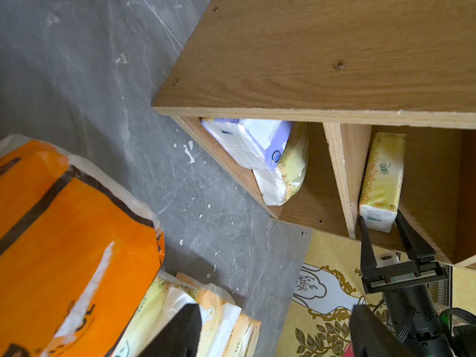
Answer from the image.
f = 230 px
Input: Tell me the sideways offset of the cream tissue pack seen at column 385, row 163 relative to the end effector.
A: left by 0.172m
B: right by 0.172m
Output: B: right by 0.172m
Input: fingertips to the orange pack seen at column 55, row 243, forward component along the gripper's pointing direction only?
Output: 0.017m
Input: If we only count the gripper's forward direction, how far is the cream tissue pack seen at column 385, row 163 from the fingertips?
A: 0.086m
B: 0.257m
C: 0.148m
Output: B: 0.257m
Input: Relative to my fingertips, how far to the side is the orange pack seen at column 55, row 243?
A: left by 0.096m
B: right by 0.096m
Output: A: left by 0.096m
